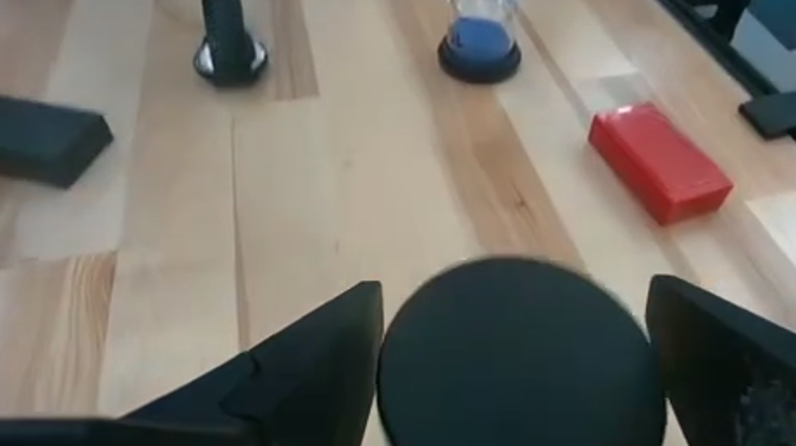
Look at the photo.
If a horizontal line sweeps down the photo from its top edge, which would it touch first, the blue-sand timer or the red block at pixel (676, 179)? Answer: The blue-sand timer
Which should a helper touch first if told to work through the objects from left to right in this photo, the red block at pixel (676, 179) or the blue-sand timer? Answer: The blue-sand timer
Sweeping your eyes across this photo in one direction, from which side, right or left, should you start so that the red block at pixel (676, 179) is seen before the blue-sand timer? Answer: Right
